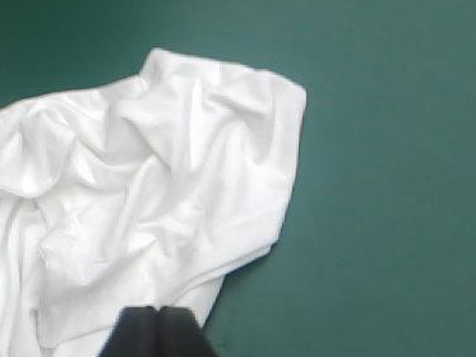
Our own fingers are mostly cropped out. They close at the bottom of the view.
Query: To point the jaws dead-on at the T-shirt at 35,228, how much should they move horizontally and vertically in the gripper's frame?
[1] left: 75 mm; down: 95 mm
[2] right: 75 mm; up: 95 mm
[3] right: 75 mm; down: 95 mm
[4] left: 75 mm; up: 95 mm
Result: 1
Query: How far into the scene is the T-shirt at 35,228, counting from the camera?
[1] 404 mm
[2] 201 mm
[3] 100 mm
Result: 1
